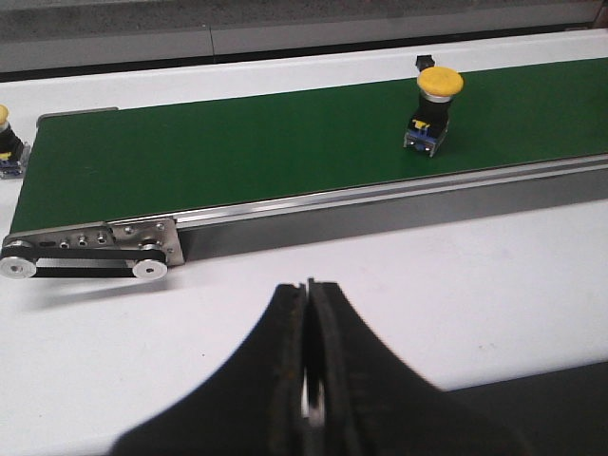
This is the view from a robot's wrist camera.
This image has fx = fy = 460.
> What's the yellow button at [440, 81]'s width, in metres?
0.036
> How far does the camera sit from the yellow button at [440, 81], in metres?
0.386
